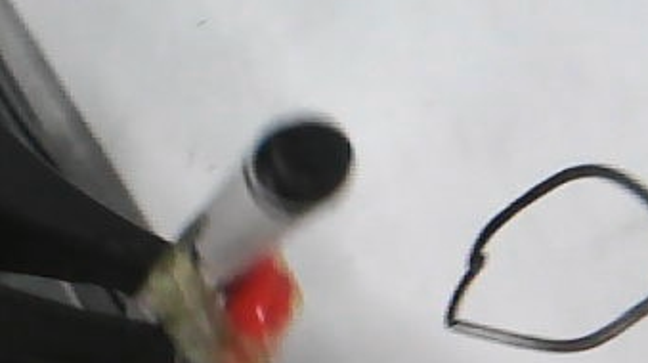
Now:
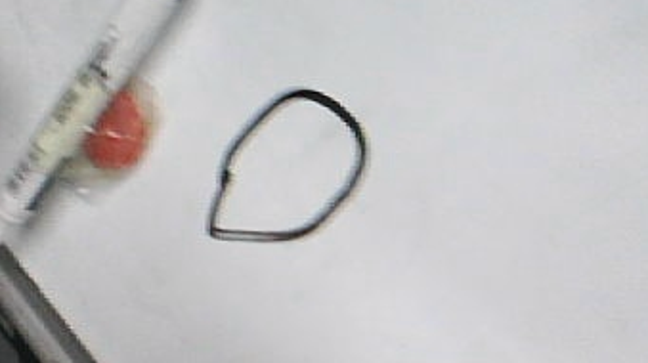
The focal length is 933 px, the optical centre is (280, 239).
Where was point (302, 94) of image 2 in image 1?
[593, 171]
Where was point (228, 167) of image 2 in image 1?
[482, 246]
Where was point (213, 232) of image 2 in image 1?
[453, 323]
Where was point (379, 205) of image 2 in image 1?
out of view
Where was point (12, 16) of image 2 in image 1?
[226, 35]
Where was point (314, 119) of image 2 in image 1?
[608, 205]
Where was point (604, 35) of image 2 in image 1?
out of view
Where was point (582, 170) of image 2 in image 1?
out of view
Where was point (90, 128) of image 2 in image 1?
hidden
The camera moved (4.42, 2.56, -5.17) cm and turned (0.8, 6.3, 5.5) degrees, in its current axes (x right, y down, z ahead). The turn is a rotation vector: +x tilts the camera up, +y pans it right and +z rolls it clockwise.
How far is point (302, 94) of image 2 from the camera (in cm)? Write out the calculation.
In image 1: (593, 171)
Lens distortion: small
Without the rotation = (593, 171) rotated by (-0.8, -6.3, -5.5) degrees = (475, 162)
Parallax in x = 475 - 302 = 173 px
Pixels from centre = 475 - 280 = 195 px
Depth = (focal length * move right - pixels from centre * move ahead) / parallax = (933 * 4.42 - 195 * (-5.17)) / 173 = (4123.86 - (-1008.15)) / 173 = 5132.01 / 173 = 29.7 cm
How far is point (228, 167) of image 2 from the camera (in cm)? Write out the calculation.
In image 1: (482, 246)
Lens distortion: small
Without the rotation = (482, 246) rotated by (-0.8, -6.3, -5.5) degrees = (377, 245)
Parallax in x = 377 - 228 = 149 px
Pixels from centre = 377 - 280 = 97 px
Depth = (focal length * move right - pixels from centre * move ahead) / parallax = (933 * 4.42 - 97 * (-5.17)) / 149 = (4123.86 - (-501.49)) / 149 = 4625.35 / 149 = 31.0 cm
